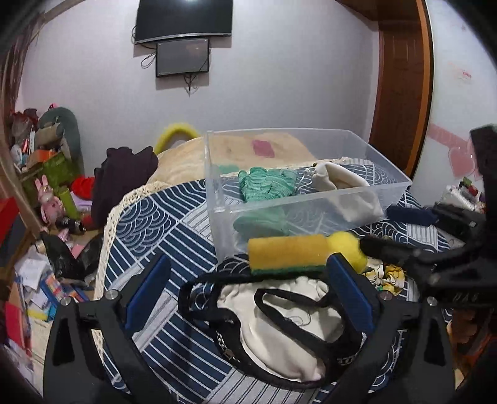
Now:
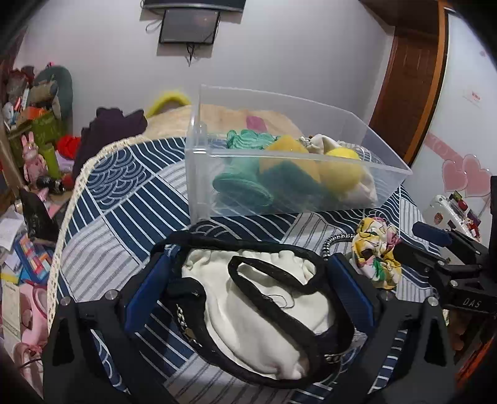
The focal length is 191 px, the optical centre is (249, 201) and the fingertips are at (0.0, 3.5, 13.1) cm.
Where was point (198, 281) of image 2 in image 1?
[231, 310]
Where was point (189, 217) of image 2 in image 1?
[216, 256]
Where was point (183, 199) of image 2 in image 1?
[209, 242]
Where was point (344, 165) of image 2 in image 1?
[347, 195]
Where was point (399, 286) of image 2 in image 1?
[410, 291]
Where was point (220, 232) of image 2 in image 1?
[244, 267]
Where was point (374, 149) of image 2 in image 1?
[376, 161]
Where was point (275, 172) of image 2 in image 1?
[286, 210]
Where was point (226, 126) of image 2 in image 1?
[234, 155]
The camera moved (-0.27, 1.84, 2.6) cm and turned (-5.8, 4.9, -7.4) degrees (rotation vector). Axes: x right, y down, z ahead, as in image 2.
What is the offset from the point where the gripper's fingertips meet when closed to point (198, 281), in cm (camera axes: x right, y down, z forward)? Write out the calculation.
Match in image 1: (231, 310)
Lens distortion: too large to triangulate
Estimated depth ≈ 10.4 cm
Right of the camera ≈ -3.0 cm
Down from the camera ≈ 4.7 cm
Offset = (right, down, depth) - fingertips = (-3.0, 4.7, 10.4) - (0.0, 3.5, 13.1) = (-3.0, 1.2, -2.7) cm
Between the fingers? maybe
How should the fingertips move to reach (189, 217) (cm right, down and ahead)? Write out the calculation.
Match in image 1: (216, 256)
Lens distortion: too large to triangulate
Estimated depth ≈ 16.9 cm
Right of the camera ≈ -5.5 cm
Down from the camera ≈ 1.4 cm
Offset = (right, down, depth) - fingertips = (-5.5, 1.4, 16.9) - (0.0, 3.5, 13.1) = (-5.5, -2.1, 3.8) cm
Between the fingers? no
